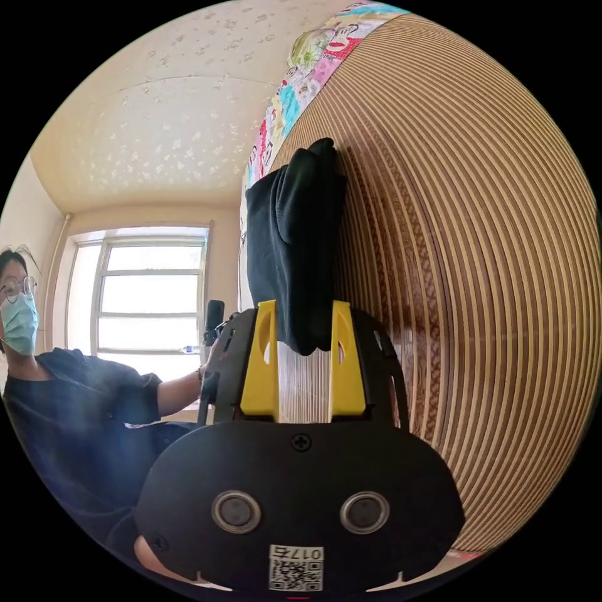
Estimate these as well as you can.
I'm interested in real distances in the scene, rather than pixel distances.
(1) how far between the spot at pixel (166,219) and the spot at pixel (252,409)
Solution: About 7.6 ft.
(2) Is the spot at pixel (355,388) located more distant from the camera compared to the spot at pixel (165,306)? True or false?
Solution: False.
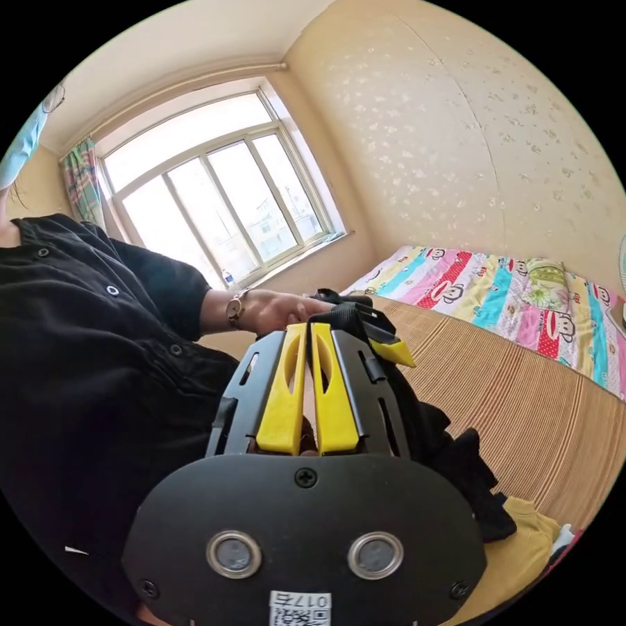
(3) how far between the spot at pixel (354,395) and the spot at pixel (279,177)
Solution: About 7.6 ft.
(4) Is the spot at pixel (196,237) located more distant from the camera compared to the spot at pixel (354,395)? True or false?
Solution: True.
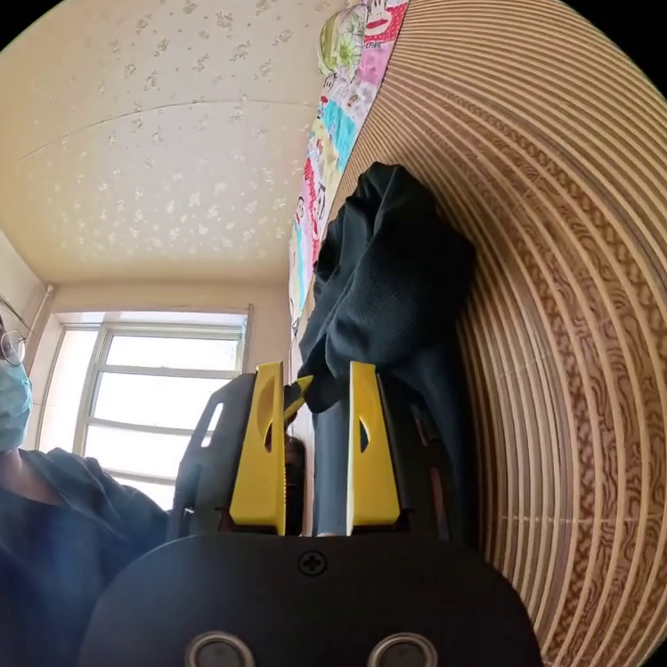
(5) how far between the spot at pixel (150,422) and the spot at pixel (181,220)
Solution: About 5.2 ft.
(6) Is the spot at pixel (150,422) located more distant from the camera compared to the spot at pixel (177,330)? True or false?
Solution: False.
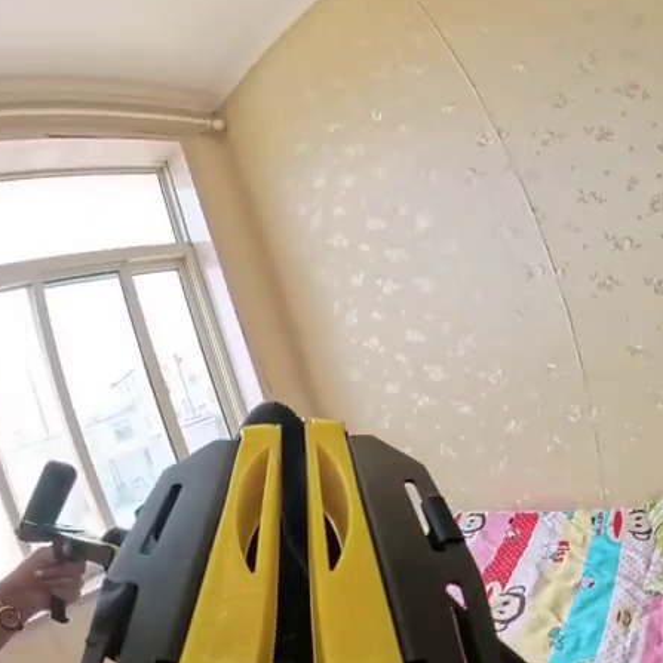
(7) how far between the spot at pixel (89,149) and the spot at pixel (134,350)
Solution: About 4.0 ft.
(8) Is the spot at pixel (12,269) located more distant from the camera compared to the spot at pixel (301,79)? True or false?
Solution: False.
